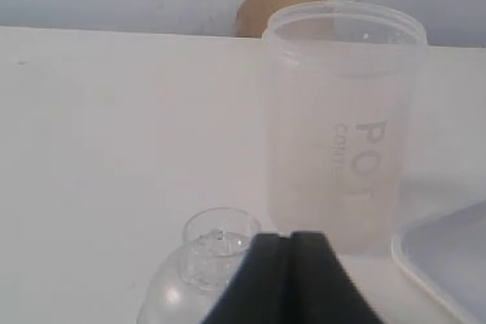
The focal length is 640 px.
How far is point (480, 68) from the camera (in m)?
0.654
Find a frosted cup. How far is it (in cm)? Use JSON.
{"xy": [345, 61], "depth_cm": 34.9}
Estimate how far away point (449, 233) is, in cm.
42.5
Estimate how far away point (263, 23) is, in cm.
71.5
